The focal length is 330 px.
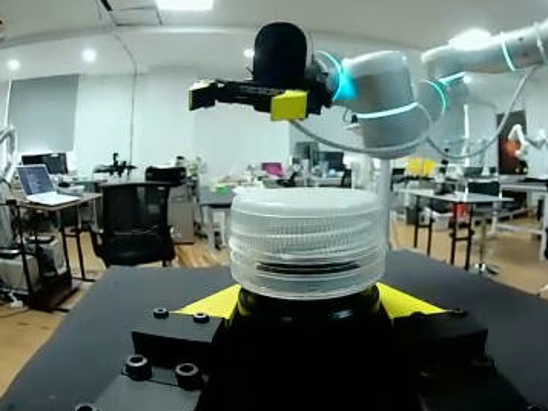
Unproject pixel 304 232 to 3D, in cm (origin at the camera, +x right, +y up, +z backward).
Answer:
(0.7, -0.6, -7.7)

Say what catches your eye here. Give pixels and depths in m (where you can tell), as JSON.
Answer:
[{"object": "bottle", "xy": [306, 394]}, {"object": "cap", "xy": [306, 241], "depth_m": 0.077}]

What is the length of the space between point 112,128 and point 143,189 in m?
2.836

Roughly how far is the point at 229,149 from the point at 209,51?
1384mm

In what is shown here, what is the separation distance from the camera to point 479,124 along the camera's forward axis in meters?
5.071

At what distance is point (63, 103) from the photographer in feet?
12.928

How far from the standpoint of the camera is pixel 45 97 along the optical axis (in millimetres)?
3846

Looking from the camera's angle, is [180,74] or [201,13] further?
[180,74]

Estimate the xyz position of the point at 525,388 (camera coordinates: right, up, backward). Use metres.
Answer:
(0.236, -0.195, -0.209)

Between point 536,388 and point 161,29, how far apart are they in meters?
3.586

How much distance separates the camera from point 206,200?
1.729 m

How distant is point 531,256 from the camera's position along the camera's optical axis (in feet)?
9.244

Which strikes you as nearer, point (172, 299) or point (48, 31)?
point (172, 299)

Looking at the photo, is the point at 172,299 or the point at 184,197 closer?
the point at 172,299

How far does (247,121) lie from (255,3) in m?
1.980

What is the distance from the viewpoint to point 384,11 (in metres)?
2.606

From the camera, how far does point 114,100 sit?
4101 mm

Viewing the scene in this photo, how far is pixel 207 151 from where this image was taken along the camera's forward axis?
434.4 centimetres
